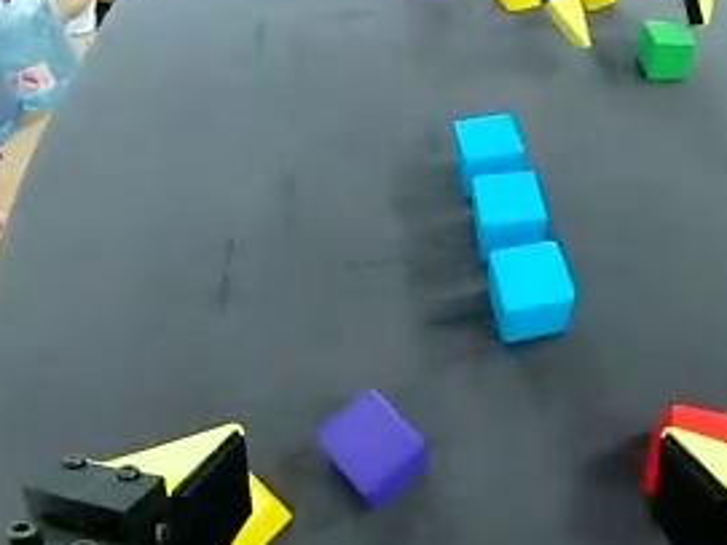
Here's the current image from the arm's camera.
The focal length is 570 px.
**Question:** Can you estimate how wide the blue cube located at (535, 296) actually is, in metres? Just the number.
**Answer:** 0.035

